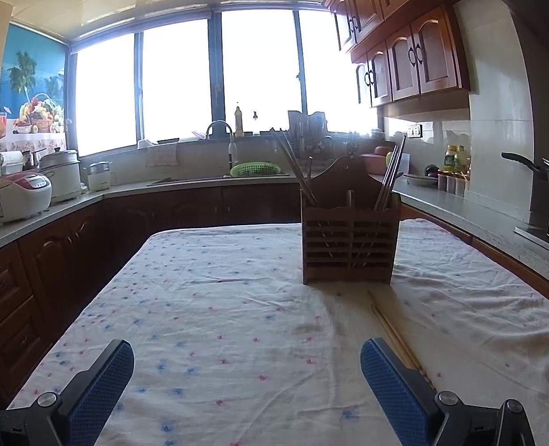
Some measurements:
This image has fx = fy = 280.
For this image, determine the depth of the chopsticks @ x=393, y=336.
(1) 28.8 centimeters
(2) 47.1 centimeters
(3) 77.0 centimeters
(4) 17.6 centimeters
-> (1) 28.8 centimeters
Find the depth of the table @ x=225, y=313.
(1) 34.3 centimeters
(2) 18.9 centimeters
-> (1) 34.3 centimeters
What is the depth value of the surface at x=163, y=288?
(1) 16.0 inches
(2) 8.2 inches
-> (1) 16.0 inches
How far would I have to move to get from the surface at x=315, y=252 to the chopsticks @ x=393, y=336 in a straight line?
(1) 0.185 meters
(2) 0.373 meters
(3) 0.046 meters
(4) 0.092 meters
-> (1) 0.185 meters
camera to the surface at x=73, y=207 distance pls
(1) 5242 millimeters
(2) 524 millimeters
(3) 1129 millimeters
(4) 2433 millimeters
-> (3) 1129 millimeters
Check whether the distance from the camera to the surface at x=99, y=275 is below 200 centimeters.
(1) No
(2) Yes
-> (2) Yes
